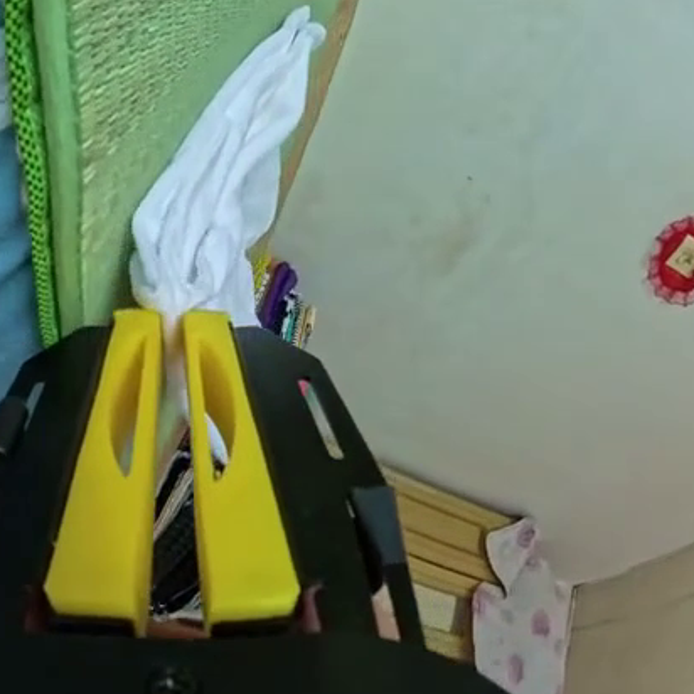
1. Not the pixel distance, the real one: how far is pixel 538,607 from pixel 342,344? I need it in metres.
1.67 m
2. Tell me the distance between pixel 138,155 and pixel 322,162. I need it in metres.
1.13 m
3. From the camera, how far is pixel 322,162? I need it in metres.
1.22 m
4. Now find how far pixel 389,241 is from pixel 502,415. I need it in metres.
0.89 m
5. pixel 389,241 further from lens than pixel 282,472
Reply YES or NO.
YES
